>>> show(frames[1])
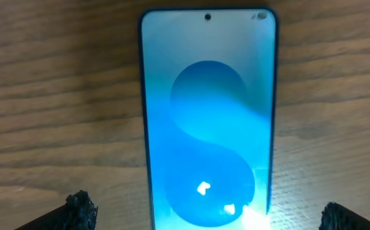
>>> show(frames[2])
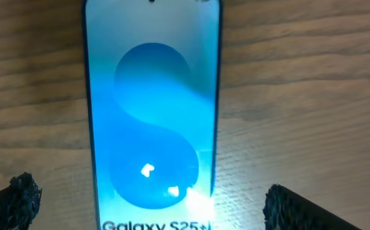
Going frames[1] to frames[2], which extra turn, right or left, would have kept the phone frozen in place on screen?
Left.
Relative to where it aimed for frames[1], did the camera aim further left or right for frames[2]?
Right.
